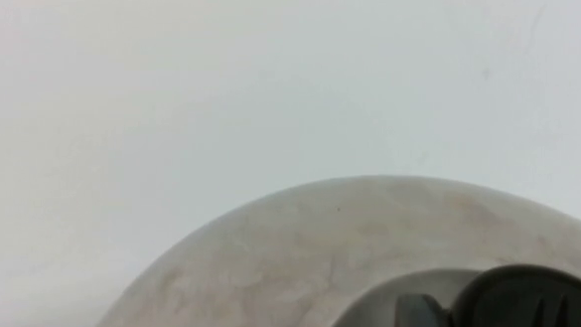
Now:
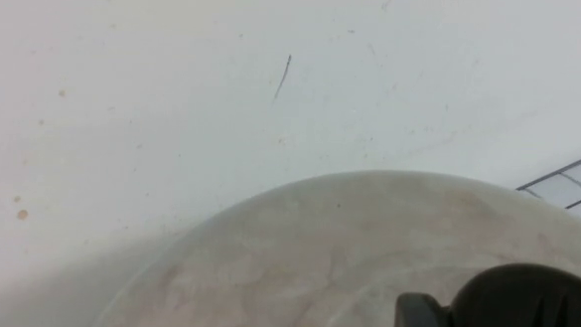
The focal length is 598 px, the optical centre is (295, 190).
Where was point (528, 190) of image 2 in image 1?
hidden
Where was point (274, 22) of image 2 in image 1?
[349, 172]
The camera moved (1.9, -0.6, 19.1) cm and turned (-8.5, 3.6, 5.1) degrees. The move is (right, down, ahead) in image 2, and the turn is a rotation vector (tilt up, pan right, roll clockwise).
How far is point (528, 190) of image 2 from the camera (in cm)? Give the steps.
Same point in image 1: hidden, so can't triangulate
Depth by eye ~ 54.4 cm
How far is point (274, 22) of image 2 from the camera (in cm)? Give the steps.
Same point in image 1: (349, 172)
Lens distortion: small
With the camera's turn undone = (349, 172) rotated by (8.5, -3.6, -5.1) degrees = (306, 79)
Disparity in y = 79 - 22 = 57 px
Pixels from centre = 79 - 190 = -111 px
Depth = (focal length * move down - pixels from centre * move ahead) / disparity = (598 * (-0.6) - (-111) * 19.1) / 57 = (-358.8 - (-2120.1)) / 57 = 1761.3 / 57 = 30.9 cm
